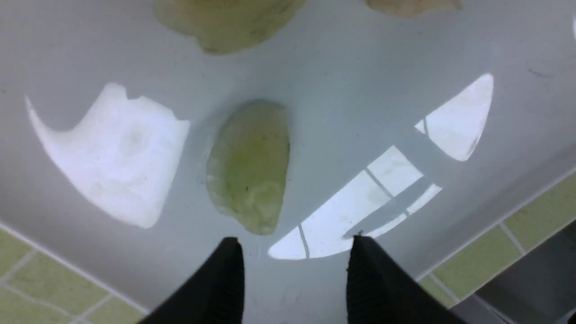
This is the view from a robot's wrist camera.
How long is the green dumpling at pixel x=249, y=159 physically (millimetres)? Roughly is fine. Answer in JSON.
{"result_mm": 47}
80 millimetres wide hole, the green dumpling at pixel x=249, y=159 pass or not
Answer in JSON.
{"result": true}
